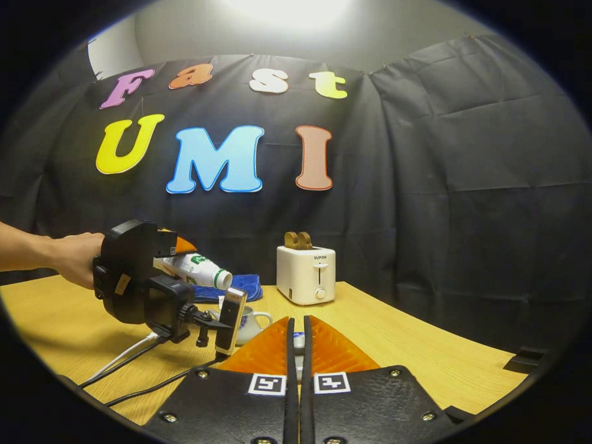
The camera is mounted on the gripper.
Which has the larger distance to the camera, point [230, 202] or point [454, 272]?
point [230, 202]
How far is point [321, 122] from where the picture was taken (m)?
0.809
Would you say point [384, 245] or point [472, 229] is farther from the camera?
point [384, 245]
Estimate the distance from the camera to point [396, 266]. Measure in m.
0.654
how far away is point [384, 245] from point [230, 202]
Measure in m.
0.571
What depth would a depth sensor at the camera report for point [429, 314] (m)?
0.492
